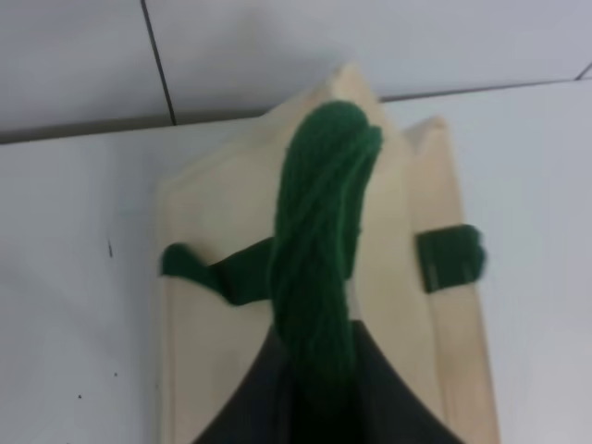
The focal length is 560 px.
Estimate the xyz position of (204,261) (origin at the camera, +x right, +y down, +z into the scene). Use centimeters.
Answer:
(-7.7, 2.9, 45.0)

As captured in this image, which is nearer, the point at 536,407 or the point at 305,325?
the point at 305,325

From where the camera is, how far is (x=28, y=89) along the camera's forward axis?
1.454 ft

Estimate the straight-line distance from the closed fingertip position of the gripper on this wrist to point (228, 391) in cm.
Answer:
31.6

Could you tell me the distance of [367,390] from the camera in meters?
0.091

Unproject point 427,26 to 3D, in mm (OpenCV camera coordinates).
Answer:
(99, -156, 443)

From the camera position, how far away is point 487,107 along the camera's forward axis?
54.7 centimetres

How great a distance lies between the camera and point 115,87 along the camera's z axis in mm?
458

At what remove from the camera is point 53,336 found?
449mm

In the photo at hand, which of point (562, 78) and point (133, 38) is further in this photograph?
point (562, 78)

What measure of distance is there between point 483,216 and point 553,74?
16.5 cm

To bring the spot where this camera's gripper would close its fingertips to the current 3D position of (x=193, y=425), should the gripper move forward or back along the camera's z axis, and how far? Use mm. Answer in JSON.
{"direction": "forward", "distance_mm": 303}

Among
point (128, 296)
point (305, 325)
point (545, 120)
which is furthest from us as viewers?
point (545, 120)

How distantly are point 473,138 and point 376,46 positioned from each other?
142mm

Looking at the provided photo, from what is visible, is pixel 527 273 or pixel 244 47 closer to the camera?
pixel 244 47

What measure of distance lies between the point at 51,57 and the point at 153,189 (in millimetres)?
131

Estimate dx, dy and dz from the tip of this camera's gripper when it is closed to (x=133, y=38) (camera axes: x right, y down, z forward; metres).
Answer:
(-0.122, -0.163, 0.277)

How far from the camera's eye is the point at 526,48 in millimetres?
497

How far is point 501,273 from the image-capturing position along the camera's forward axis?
502 millimetres

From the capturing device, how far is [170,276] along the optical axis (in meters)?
0.462

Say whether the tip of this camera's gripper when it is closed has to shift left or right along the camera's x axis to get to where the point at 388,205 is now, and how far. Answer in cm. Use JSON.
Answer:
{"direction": "right", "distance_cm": 7.0}

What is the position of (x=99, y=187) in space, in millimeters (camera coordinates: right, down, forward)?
(-174, -33, 486)

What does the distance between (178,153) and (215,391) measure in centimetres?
21.0

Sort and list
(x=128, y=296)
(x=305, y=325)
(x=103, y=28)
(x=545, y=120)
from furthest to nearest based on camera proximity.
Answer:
1. (x=545, y=120)
2. (x=128, y=296)
3. (x=103, y=28)
4. (x=305, y=325)

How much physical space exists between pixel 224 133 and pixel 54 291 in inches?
7.73

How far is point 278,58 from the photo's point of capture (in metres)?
0.453

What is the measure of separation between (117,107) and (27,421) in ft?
0.858
